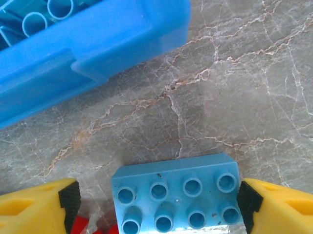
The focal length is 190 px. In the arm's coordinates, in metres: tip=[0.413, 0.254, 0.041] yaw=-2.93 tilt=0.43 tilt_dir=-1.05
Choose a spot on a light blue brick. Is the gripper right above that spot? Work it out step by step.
Light blue brick: at (176, 192)
Going straight down, the gripper lands at: (160, 184)
Gap right in the image ~ 0.007 m
Gap up in the image ~ -0.005 m
Image right, in the arm's axes = (cos(yaw), sin(yaw)) = (cos(-2.93), sin(-2.93)) = (-0.978, -0.210)
Image up, in the arm's axes = (-sin(yaw), cos(yaw)) = (0.210, -0.978)
Move = gap right * image right + gap up * image up = 0.007 * (-0.978, -0.210) + (-0.005) * (0.210, -0.978) = (-0.008, 0.003) m
Target = tip + move = (0.413, 0.254) + (-0.008, 0.003) = (0.405, 0.257) m
Length of the move = sqrt((-0.008)**2 + 0.003**2) = 0.009 m
Lined up (within 0.02 m)? 0.009 < 0.02, so yes
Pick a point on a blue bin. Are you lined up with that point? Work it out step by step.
Blue bin: at (97, 44)
Going straight down, the gripper lands at: (160, 184)
Gap right in the image ~ -0.016 m
Gap up in the image ~ 0.060 m
Image right, in the arm's axes = (cos(yaw), sin(yaw)) = (cos(-2.93), sin(-2.93)) = (-0.978, -0.210)
Image up, in the arm's axes = (-sin(yaw), cos(yaw)) = (0.210, -0.978)
Move = gap right * image right + gap up * image up = -0.016 * (-0.978, -0.210) + 0.060 * (0.210, -0.978) = (0.028, -0.055) m
Target = tip + move = (0.413, 0.254) + (0.028, -0.055) = (0.441, 0.199) m
Length of the move = sqrt(0.028**2 + (-0.055)**2) = 0.062 m
Lined up (within 0.02 m)? 0.062 >= 0.02, so no
